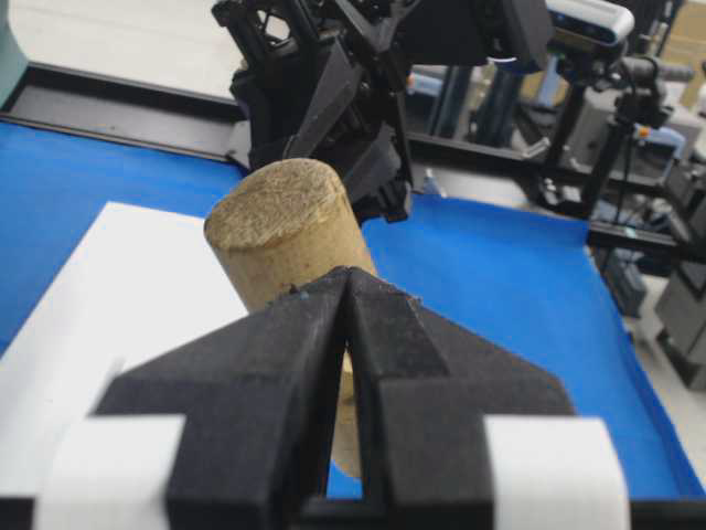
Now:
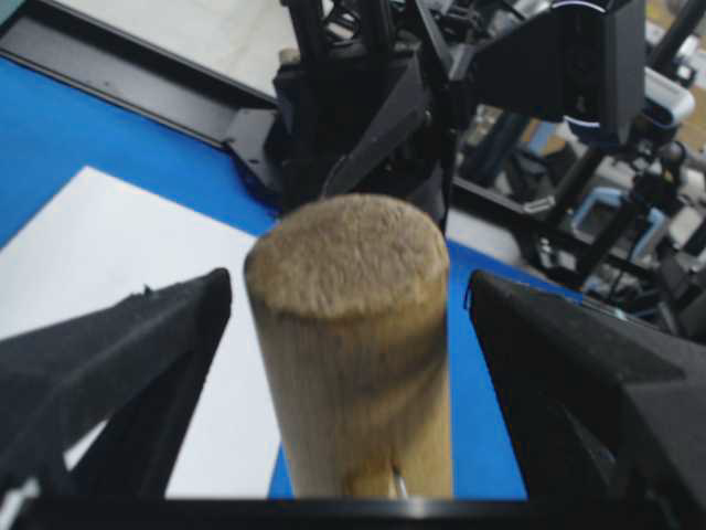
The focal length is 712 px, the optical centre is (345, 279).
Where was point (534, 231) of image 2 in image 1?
[536, 174]
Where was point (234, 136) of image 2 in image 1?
[234, 148]
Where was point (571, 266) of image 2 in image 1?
[577, 198]
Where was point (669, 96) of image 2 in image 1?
[608, 17]
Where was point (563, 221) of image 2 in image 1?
[561, 158]
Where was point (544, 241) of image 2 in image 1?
[548, 181]
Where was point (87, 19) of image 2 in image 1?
[83, 74]
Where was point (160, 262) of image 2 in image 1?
[188, 269]
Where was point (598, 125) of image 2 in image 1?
[516, 58]
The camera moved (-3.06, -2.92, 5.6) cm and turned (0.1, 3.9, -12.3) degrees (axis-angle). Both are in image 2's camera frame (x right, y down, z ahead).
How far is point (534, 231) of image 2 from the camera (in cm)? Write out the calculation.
In image 1: (536, 174)
Lens distortion: small
Without the rotation = (536, 174) rotated by (-0.1, -3.9, 12.3) degrees = (503, 214)
Disparity in x = 503 − 534 = -31 px
Pixels from centre = 503 − 345 = 158 px
Depth = (focal length × move right − pixels from centre × move ahead) ÷ disparity = (712 × (-3.06) − 158 × 5.6) ÷ (-31) = (-2178.72 − 884.8) ÷ (-31) = -3063.52 ÷ (-31) = 98.8 cm
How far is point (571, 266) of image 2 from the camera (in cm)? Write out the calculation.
In image 1: (577, 198)
Lens distortion: small
Without the rotation = (577, 198) rotated by (-0.1, -3.9, 12.3) degrees = (536, 246)
Disparity in x = 536 − 571 = -35 px
Pixels from centre = 536 − 345 = 191 px
Depth = (focal length × move right − pixels from centre × move ahead) ÷ disparity = (712 × (-3.06) − 191 × 5.6) ÷ (-35) = (-2178.72 − 1069.6) ÷ (-35) = -3248.32 ÷ (-35) = 92.8 cm
